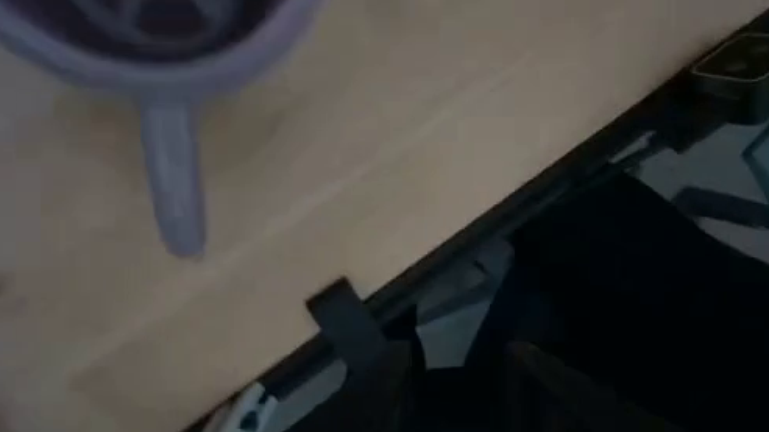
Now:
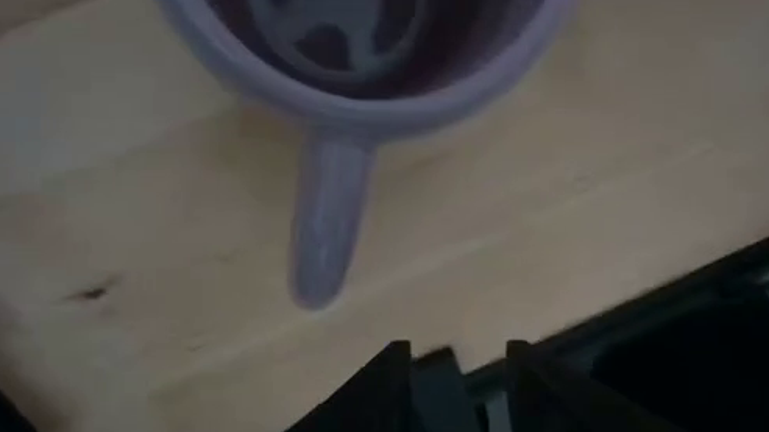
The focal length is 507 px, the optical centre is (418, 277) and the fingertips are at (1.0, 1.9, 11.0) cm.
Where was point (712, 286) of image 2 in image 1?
[568, 177]
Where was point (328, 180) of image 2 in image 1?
[161, 140]
